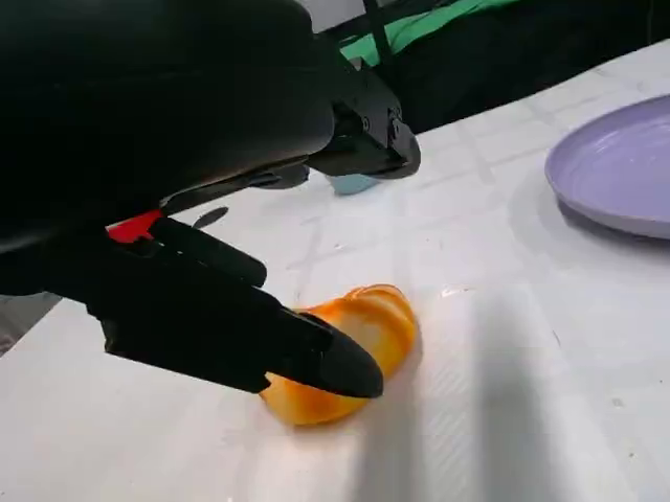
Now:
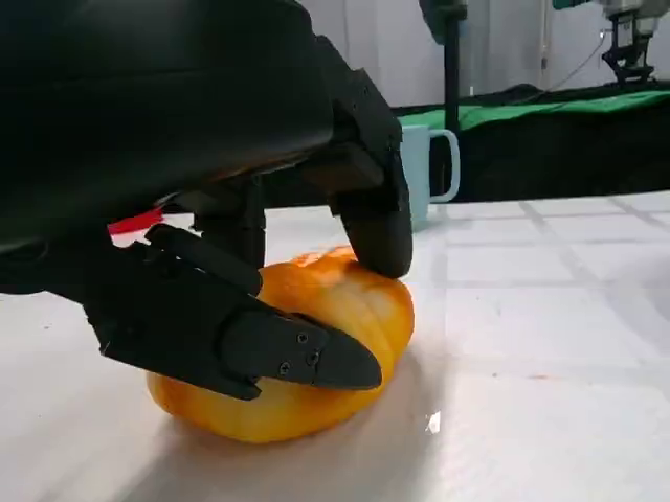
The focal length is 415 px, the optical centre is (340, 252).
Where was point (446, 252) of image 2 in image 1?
[402, 200]
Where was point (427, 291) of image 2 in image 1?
[393, 242]
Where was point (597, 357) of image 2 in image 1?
[499, 268]
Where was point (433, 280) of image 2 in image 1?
[396, 231]
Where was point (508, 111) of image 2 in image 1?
[433, 21]
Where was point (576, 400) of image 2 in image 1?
[484, 301]
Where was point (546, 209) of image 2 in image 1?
[476, 128]
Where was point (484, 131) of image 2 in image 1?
[414, 50]
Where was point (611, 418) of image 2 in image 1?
[501, 308]
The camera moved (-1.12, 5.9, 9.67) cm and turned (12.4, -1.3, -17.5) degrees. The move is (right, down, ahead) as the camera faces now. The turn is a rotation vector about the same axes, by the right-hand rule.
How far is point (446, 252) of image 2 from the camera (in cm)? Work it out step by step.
Same point in image 1: (402, 200)
Lens distortion: small
Corrected for the turn = (402, 200) rotated by (-12.4, 1.3, 17.5) degrees = (411, 311)
Shift in y = 311 - 252 = 59 px
Pixels from centre = 311 - 252 = 59 px
Depth = (focal length × move down - pixels from centre × move ahead) / shift = (415 × 5.9 - 59 × 9.67) / 59 = (2448.5 - 570.53) / 59 = 1877.97 / 59 = 31.8 cm
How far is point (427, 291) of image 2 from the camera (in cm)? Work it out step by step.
Same point in image 1: (393, 242)
Lens distortion: small
Corrected for the turn = (393, 242) rotated by (-12.4, 1.3, 17.5) degrees = (390, 350)
Shift in y = 350 - 291 = 59 px
Pixels from centre = 350 - 252 = 98 px
Depth = (focal length × move down - pixels from centre × move ahead) / shift = (415 × 5.9 - 98 × 9.67) / 59 = (2448.5 - 947.66) / 59 = 1500.84 / 59 = 25.4 cm
